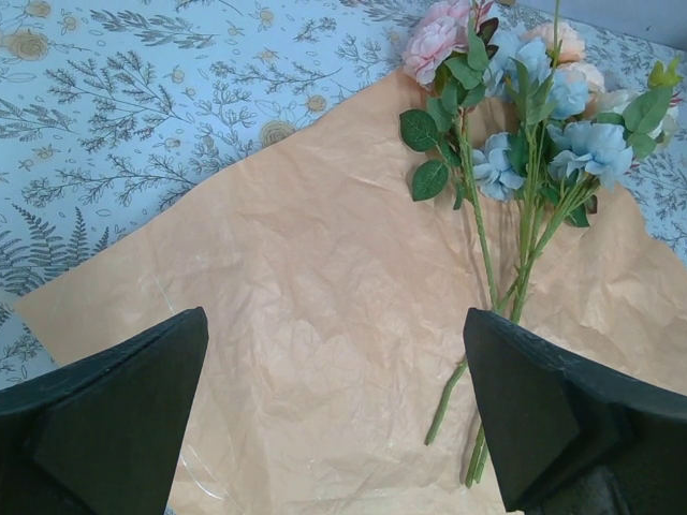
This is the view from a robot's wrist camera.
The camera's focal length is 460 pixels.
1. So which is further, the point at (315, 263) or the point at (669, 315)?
The point at (669, 315)
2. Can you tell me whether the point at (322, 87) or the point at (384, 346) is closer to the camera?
The point at (384, 346)
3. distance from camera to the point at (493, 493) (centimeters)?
38.8 centimetres
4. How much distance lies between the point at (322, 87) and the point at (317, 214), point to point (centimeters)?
13.8 centimetres
